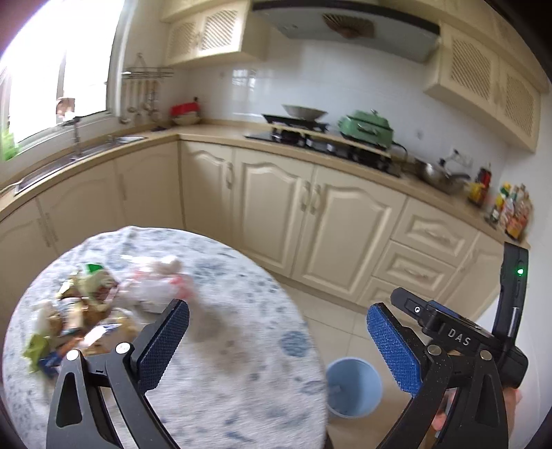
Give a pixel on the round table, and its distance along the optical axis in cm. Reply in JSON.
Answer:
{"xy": [221, 349], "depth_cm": 23.7}

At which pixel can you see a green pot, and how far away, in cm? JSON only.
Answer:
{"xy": [366, 128], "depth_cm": 79.3}

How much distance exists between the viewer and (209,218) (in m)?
1.292

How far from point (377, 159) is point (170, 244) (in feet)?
3.078

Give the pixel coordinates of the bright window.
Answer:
(52,69)

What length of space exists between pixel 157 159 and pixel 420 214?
4.281 ft

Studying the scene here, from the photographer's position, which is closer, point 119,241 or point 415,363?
point 415,363

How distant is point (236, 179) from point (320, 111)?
572 millimetres

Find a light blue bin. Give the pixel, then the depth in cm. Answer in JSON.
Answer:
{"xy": [355, 387], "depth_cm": 72.7}

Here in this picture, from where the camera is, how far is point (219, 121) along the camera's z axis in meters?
1.476

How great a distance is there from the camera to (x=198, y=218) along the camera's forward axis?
4.372ft

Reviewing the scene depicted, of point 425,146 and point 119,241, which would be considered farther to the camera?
point 425,146

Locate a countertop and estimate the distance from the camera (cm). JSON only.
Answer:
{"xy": [221, 136], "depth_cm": 98.2}

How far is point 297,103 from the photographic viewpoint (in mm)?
1221

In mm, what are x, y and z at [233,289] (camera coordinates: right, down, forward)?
(-66, 68, 319)

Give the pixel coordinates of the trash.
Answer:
[93, 311]

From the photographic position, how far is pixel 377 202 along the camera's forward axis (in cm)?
86.2

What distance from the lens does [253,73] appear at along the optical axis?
1.196 metres

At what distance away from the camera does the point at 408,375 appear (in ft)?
0.212

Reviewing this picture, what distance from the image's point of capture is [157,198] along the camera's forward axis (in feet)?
3.555

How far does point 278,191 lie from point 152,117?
3.949 feet

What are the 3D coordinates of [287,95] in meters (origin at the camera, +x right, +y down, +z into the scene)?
(0.067, -0.989, 1.213)

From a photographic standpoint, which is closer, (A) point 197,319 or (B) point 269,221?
(A) point 197,319
